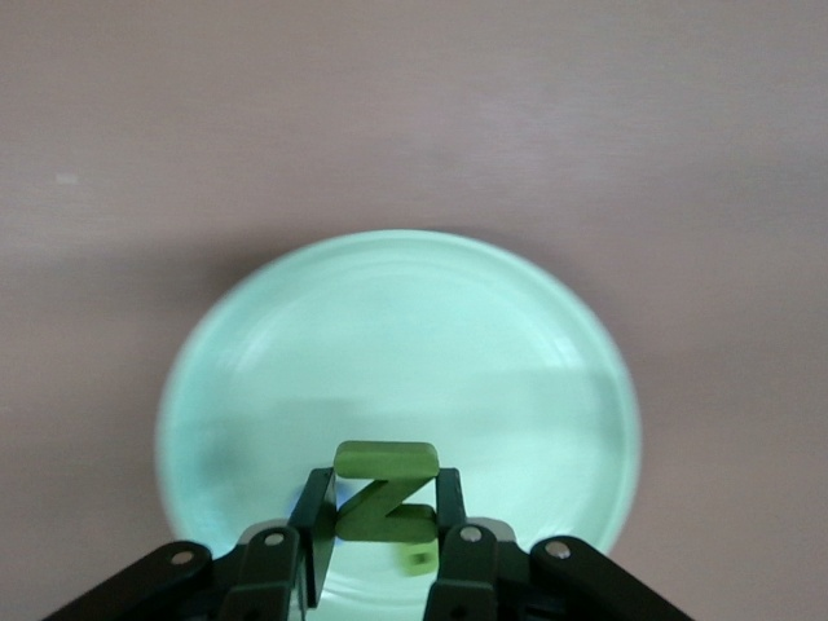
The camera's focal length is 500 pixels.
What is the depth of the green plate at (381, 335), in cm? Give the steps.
True size ≈ 19.9 cm
Edge pixels: (164, 394), (631, 389)
Apparent size = √((631 - 164)² + (394 - 389)²) = 467 px
Distance from the camera = focal length × true size / apparent size = 500 × 19.9 / 467 = 21.3 cm
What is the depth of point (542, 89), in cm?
20.5
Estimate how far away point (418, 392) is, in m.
0.23
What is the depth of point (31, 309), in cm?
21.7
